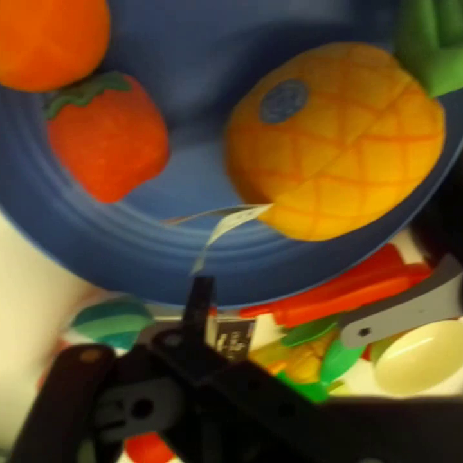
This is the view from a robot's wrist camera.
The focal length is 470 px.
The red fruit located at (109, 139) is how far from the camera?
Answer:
7.8 in
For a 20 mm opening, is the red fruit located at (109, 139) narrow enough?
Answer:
No
